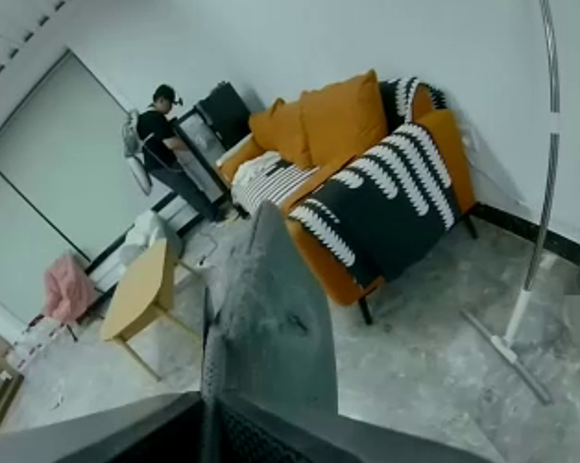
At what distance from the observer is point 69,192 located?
2.759 metres

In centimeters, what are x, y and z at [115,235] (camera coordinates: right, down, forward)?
(-224.6, 1.4, 315.7)

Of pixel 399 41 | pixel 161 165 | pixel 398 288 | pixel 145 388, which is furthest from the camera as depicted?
pixel 161 165

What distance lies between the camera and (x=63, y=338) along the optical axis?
283.6 cm

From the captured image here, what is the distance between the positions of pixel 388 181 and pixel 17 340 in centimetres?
494.4

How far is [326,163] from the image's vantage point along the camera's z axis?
4.332 ft

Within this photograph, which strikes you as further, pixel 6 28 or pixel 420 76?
pixel 6 28

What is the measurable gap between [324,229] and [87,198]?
332.2 centimetres

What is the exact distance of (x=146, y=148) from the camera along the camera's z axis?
2.217 metres

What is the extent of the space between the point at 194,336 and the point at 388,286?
100.1 cm

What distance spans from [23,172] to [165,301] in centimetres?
306.2

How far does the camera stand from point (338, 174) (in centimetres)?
88.1

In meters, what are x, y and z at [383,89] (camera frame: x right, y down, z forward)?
(0.360, -0.518, 1.012)

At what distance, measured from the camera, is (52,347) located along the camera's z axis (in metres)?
2.805

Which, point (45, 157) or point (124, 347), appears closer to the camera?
point (124, 347)

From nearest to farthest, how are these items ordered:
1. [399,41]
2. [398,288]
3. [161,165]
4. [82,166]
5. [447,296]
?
1. [399,41]
2. [447,296]
3. [398,288]
4. [161,165]
5. [82,166]

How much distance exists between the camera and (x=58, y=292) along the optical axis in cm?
270.4

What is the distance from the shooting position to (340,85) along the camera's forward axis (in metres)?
1.052

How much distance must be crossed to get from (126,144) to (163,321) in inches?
64.00

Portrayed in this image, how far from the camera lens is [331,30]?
1121 millimetres

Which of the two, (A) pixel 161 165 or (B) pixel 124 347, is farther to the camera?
(A) pixel 161 165

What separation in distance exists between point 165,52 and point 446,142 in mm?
2859

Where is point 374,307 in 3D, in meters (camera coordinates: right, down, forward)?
(0.352, 0.302, 1.148)
